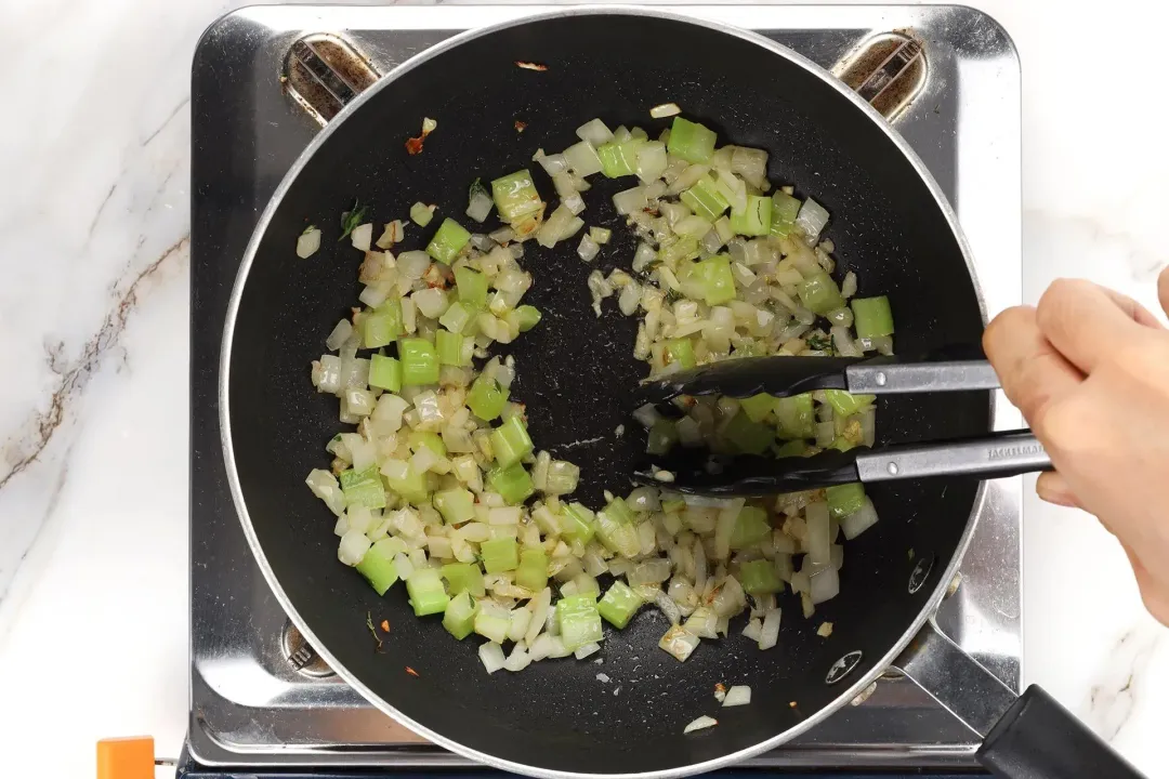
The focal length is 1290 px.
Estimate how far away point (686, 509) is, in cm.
57.8
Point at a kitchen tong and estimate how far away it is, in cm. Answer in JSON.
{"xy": [833, 461], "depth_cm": 46.7}
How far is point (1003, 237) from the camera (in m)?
0.56
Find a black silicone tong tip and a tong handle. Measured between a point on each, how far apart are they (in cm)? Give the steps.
Black silicone tong tip: pixel (746, 473), depth ≈ 52.6 cm
Tong handle: pixel (958, 458), depth ≈ 41.2 cm
Gap in the image plane ≈ 5.5 cm
Depth gap = 52.6 - 41.2 = 11.4 cm
Total distance = sqrt(gap in the image plane^2 + depth gap^2) = sqrt(5.5^2 + 11.4^2) = 12.7 cm
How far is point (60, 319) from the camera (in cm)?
59.8
